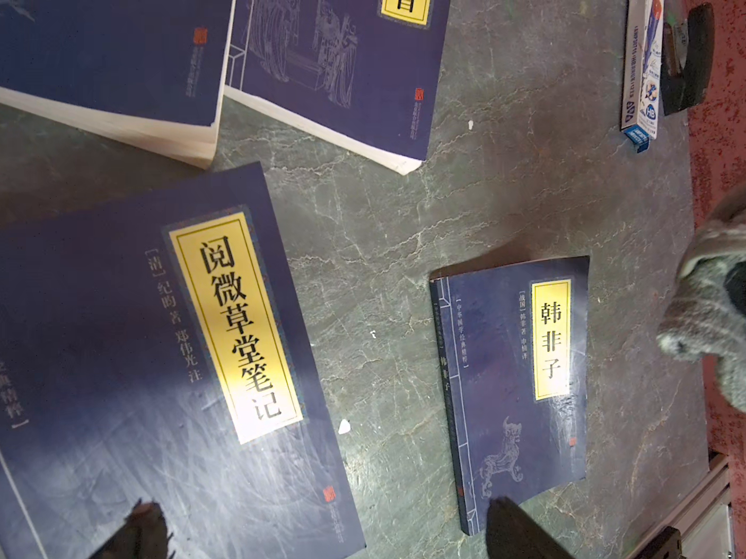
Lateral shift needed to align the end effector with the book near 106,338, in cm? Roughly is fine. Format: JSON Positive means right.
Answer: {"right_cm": -8}
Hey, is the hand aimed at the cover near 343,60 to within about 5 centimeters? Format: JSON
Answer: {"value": false}
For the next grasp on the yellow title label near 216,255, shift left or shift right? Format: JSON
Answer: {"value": "left"}
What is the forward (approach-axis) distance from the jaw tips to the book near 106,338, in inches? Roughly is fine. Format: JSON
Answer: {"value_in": 2}
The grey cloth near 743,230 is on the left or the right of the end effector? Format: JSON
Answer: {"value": "right"}
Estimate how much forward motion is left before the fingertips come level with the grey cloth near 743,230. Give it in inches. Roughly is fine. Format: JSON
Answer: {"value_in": 5}
